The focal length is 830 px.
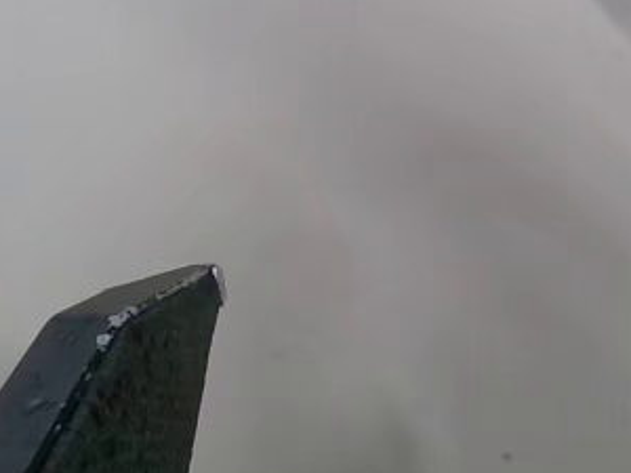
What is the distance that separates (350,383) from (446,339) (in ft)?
0.06

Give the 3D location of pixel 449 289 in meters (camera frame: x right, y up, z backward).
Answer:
(0.024, -0.009, -0.147)

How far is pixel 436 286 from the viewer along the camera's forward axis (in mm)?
147

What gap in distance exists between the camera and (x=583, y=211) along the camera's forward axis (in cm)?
16.2

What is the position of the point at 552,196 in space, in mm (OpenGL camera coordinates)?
(48, 8, -164)

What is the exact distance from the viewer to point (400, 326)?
142 millimetres

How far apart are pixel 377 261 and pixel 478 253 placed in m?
0.02

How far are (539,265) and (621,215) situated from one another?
0.03 meters

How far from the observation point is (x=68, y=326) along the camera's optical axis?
76mm

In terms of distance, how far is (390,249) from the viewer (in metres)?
0.15

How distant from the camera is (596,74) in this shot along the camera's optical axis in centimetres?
18.6

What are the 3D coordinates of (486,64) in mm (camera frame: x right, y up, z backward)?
(39, 39, -184)

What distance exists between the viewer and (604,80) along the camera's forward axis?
0.607 feet

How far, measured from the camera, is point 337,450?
128 mm

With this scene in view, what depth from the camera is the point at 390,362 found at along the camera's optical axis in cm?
13.8
